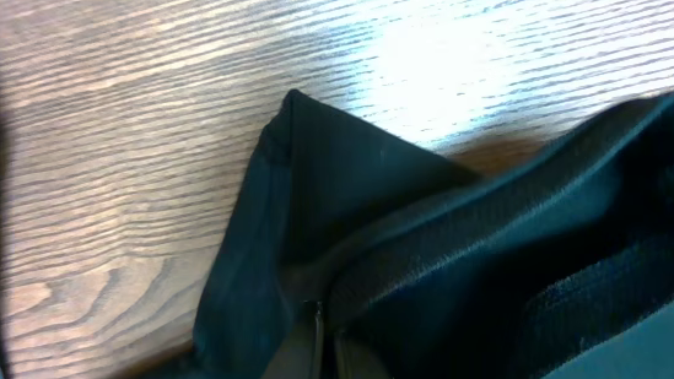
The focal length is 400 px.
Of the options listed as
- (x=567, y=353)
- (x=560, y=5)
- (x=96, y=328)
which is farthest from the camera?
(x=96, y=328)

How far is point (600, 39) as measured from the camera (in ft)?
0.596

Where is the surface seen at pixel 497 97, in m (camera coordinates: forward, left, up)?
(0.187, -0.075, 0.043)

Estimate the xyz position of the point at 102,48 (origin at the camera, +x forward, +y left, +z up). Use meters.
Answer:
(0.188, 0.113, 0.068)

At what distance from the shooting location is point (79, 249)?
20.5 cm

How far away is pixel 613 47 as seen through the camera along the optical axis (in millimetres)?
182

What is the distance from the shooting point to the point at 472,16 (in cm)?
18.1

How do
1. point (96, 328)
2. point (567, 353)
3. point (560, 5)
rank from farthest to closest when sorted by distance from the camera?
point (96, 328) → point (560, 5) → point (567, 353)

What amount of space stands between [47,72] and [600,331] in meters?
0.267

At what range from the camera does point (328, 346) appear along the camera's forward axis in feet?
0.246

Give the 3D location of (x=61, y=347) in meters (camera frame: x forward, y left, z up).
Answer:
(0.215, 0.150, -0.086)

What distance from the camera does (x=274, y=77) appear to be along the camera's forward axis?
0.618 feet

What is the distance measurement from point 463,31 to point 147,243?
0.612 ft

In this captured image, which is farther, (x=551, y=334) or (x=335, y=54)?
(x=335, y=54)

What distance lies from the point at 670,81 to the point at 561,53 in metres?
0.052

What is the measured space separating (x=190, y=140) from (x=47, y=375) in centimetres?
15.7

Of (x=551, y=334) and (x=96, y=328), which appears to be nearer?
(x=551, y=334)

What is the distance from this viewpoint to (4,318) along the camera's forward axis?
0.213m

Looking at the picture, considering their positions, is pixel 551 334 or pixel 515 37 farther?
pixel 515 37

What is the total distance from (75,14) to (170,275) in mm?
136

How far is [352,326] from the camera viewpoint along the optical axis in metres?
0.079

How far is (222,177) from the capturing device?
197 millimetres

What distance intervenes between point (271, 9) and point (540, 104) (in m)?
0.134
